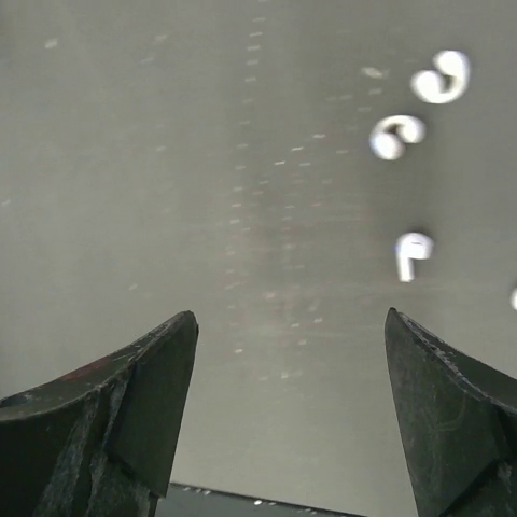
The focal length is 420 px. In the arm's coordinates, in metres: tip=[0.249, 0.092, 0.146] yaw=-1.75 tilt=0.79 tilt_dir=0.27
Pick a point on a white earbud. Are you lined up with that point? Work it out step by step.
White earbud: at (450, 64)
Going straight down, the gripper lands at: (377, 259)
Gap right in the picture ≈ 0.038 m
Gap up in the picture ≈ 0.112 m
Picture right, in the arm's axes = (cos(yaw), sin(yaw)) = (cos(-1.75), sin(-1.75)) = (-0.178, -0.984)
Picture up, in the arm's axes = (-sin(yaw), cos(yaw)) = (0.984, -0.178)
Move = gap right × picture right + gap up × picture up = 0.038 × (-0.178, -0.984) + 0.112 × (0.984, -0.178) = (0.103, -0.057) m
New position = tip + move = (0.249, 0.092) + (0.103, -0.057) = (0.352, 0.035) m
Length of the move = √(0.103² + (-0.057)²) = 0.118 m
Lined up (within 0.02 m)? 0.118 ≥ 0.02, so no
